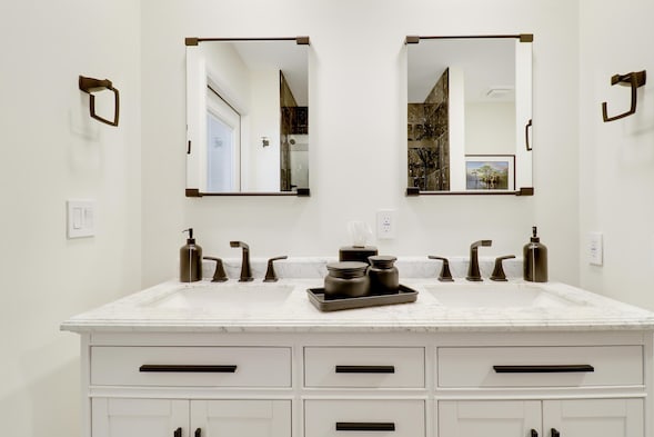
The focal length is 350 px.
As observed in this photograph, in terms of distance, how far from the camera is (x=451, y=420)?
98 cm

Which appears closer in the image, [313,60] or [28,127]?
[28,127]

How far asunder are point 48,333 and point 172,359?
46cm

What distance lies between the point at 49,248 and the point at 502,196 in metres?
1.73

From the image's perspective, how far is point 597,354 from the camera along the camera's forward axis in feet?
3.19

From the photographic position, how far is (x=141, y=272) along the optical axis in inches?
64.5

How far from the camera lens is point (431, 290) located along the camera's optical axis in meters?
1.39

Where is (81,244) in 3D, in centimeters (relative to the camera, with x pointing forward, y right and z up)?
(128, -87, -9)

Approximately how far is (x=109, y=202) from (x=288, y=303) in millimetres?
849

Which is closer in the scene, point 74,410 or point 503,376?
point 503,376

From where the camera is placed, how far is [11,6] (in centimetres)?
103

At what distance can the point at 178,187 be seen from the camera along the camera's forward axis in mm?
1638

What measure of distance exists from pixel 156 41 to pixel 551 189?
190cm

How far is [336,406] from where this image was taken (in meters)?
0.99

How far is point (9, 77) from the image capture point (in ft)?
3.36

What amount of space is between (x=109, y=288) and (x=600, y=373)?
169 cm

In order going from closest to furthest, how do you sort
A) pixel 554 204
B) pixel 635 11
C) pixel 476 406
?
pixel 476 406 < pixel 635 11 < pixel 554 204

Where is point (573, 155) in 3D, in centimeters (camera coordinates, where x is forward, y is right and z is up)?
(156, 110, 28)

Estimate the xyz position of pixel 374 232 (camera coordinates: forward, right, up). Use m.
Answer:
(1.60, 0.22, -0.07)

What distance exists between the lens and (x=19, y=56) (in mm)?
1055

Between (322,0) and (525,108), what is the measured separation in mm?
1027

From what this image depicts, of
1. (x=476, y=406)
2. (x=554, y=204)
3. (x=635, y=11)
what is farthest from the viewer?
(x=554, y=204)

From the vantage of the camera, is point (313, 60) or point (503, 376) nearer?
point (503, 376)
